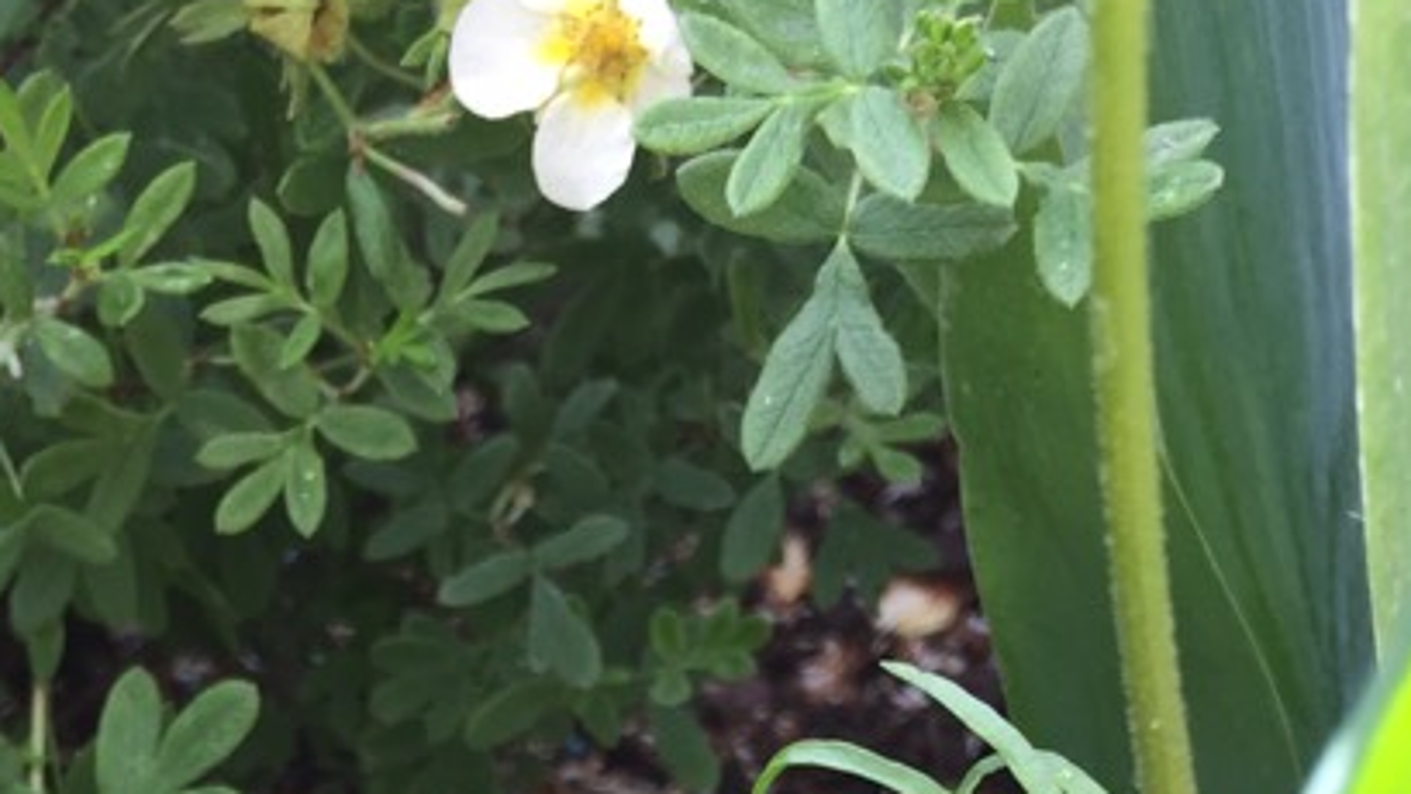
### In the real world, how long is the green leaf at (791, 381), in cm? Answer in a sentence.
The length of the green leaf at (791, 381) is about 2.1 centimeters.

